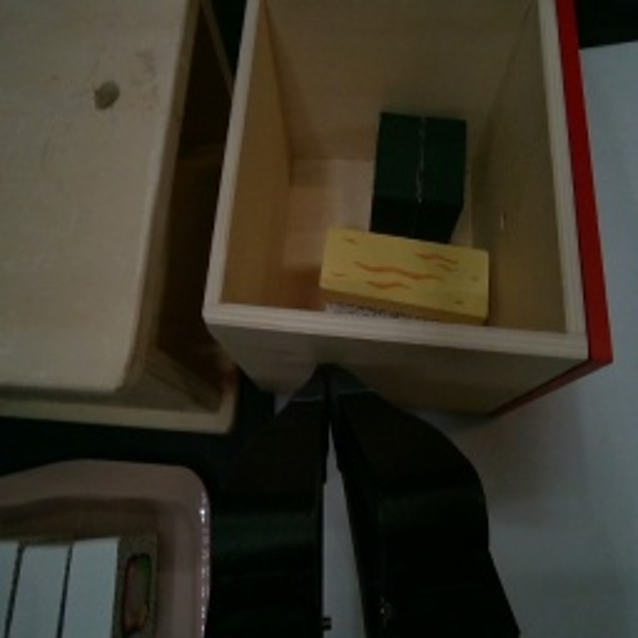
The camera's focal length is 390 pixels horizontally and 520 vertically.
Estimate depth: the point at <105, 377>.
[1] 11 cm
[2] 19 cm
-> [1] 11 cm
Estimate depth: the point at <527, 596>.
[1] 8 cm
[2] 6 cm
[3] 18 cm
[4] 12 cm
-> [3] 18 cm
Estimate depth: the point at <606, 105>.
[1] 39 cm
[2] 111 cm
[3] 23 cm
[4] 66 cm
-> [3] 23 cm
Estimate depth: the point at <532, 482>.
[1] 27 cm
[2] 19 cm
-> [2] 19 cm
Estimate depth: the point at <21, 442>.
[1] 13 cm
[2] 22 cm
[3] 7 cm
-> [2] 22 cm
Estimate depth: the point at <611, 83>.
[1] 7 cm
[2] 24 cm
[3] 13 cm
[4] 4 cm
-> [2] 24 cm
